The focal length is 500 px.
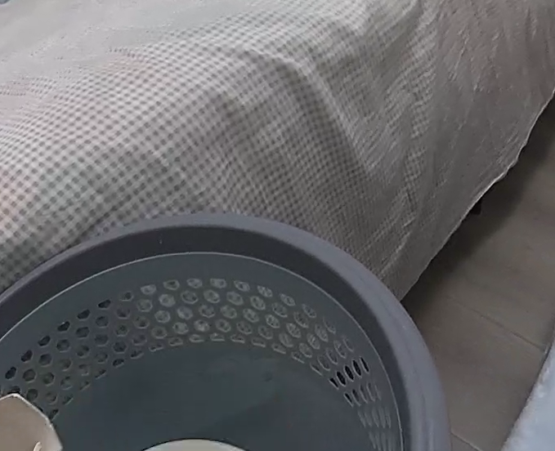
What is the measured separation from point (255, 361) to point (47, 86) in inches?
10.05

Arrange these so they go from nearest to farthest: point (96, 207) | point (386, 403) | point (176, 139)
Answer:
point (386, 403) < point (96, 207) < point (176, 139)

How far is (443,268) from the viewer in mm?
780

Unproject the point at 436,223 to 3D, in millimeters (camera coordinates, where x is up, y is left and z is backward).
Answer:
(10, -205, -629)

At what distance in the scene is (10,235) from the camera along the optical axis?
0.828 feet

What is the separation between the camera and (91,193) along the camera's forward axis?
280 millimetres

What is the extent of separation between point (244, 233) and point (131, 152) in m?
0.10

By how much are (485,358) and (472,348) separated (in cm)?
2.3

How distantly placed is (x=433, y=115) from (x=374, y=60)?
0.12m

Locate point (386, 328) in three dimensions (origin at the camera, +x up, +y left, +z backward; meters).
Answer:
(-0.037, -0.041, -0.182)

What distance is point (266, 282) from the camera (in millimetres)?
257

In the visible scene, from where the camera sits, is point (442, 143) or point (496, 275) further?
point (496, 275)

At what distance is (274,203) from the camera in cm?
38.6

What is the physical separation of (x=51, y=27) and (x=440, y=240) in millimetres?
572

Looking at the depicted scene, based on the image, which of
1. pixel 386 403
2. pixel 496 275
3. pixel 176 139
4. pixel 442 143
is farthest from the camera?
pixel 496 275

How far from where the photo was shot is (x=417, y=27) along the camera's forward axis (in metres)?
0.47

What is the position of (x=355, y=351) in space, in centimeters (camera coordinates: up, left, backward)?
(-5.5, -3.5, -21.8)

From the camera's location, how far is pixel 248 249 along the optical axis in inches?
9.82

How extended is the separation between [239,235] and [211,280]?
0.137 ft

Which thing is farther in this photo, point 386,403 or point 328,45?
point 328,45

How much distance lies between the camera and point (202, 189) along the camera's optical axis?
326 millimetres

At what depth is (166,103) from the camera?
0.31 meters

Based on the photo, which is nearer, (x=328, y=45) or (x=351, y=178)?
(x=328, y=45)
